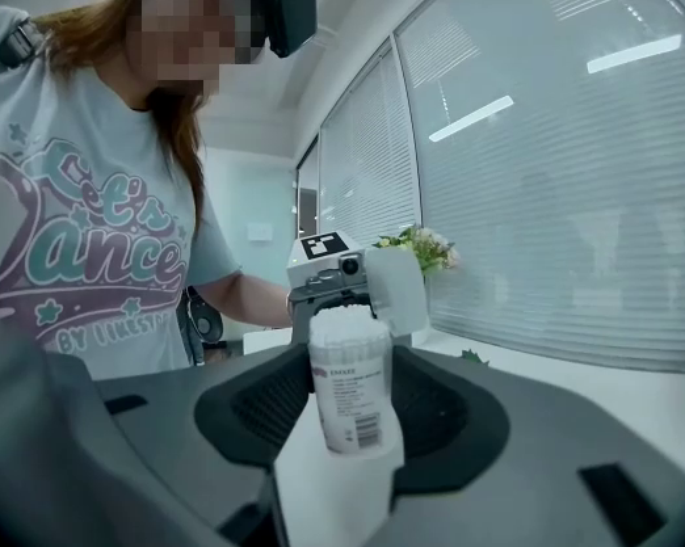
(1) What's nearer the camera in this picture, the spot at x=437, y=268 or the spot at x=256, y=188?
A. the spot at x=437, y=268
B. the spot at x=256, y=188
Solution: A. the spot at x=437, y=268
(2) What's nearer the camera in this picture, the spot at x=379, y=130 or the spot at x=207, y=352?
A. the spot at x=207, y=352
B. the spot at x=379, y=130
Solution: B. the spot at x=379, y=130
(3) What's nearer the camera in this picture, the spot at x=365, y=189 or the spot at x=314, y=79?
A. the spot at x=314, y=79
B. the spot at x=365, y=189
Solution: B. the spot at x=365, y=189
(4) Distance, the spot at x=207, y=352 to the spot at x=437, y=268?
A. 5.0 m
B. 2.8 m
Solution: B. 2.8 m
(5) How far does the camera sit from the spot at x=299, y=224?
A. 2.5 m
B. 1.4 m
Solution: A. 2.5 m
